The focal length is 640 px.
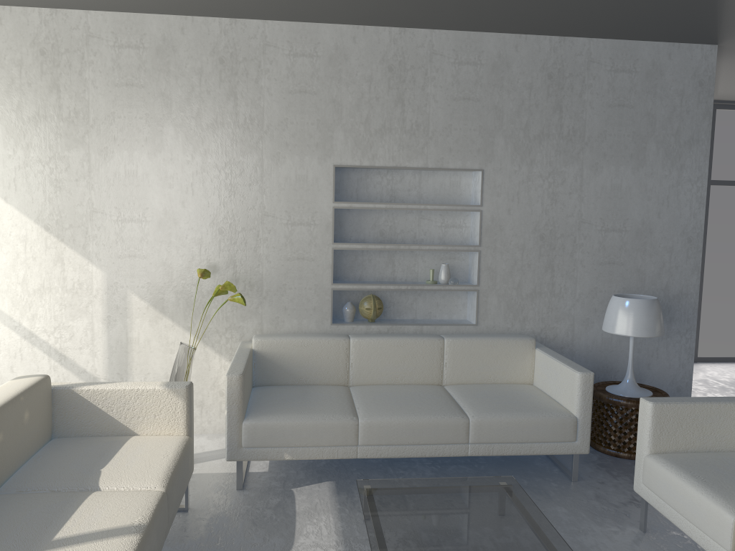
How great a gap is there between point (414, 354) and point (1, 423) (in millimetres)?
2181

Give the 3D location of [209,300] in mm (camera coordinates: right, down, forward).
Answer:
(-878, 138, 3548)

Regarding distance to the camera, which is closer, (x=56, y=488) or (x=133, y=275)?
(x=56, y=488)

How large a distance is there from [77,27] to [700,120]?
3.84 m

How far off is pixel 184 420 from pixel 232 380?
31 centimetres

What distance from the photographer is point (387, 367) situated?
149 inches

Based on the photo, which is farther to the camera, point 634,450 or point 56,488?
point 634,450

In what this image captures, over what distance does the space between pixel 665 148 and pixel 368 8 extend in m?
2.10

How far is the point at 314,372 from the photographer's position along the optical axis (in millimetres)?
3735

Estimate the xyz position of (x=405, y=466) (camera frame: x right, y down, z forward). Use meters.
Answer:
(0.21, 1.05, 3.51)

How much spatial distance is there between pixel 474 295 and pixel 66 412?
2.44 metres

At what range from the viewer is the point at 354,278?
4163mm

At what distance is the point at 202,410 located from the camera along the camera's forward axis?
393cm

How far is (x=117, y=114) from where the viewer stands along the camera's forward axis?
12.1 feet

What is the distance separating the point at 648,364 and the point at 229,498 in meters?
2.82

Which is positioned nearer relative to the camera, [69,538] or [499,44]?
[69,538]

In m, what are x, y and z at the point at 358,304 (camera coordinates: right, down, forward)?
(-0.06, 0.19, 4.18)

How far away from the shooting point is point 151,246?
3796 millimetres

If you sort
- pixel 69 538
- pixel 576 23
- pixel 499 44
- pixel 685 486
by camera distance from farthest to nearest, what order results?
pixel 499 44 → pixel 576 23 → pixel 685 486 → pixel 69 538

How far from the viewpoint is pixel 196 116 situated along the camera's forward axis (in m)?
3.75

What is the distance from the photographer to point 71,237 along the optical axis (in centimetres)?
374

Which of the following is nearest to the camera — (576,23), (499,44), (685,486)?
(685,486)

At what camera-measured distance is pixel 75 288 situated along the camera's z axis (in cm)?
377
